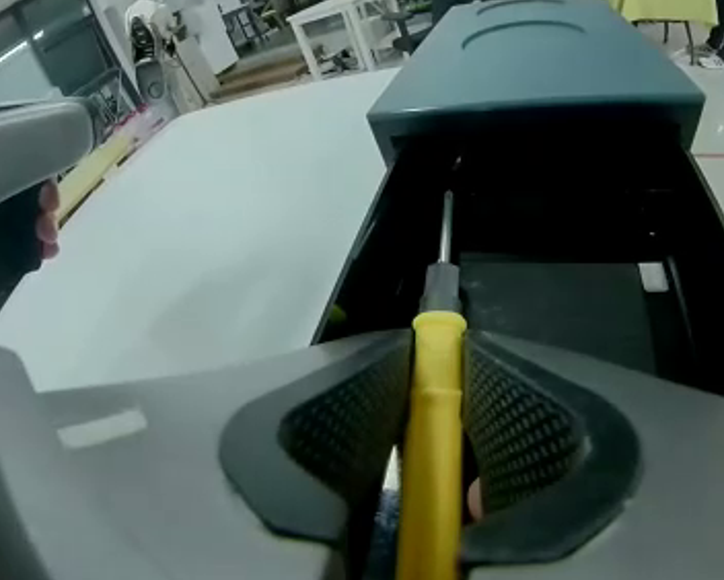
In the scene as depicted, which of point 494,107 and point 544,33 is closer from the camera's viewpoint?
point 494,107

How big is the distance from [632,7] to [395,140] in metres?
2.315

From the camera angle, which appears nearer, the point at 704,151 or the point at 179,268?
the point at 179,268

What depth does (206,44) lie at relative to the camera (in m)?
3.541

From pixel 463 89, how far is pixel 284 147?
0.240 meters

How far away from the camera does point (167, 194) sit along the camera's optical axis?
0.364 meters

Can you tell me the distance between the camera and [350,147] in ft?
0.845

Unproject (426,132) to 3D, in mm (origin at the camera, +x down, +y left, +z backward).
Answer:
(-70, -28, -126)

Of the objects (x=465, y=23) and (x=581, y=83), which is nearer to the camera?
(x=581, y=83)

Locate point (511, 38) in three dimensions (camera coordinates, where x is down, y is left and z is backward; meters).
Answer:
(-0.153, -0.087, -0.133)

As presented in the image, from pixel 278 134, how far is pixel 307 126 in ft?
0.128

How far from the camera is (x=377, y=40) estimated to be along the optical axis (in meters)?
2.515

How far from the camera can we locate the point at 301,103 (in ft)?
1.191

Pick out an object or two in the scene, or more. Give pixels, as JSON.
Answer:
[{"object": "screwdriver", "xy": [430, 437]}]

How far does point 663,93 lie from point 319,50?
14.127 feet

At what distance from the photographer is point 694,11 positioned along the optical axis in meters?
0.654

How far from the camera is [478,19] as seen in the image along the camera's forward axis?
0.170 meters

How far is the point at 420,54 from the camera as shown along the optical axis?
15.5 cm
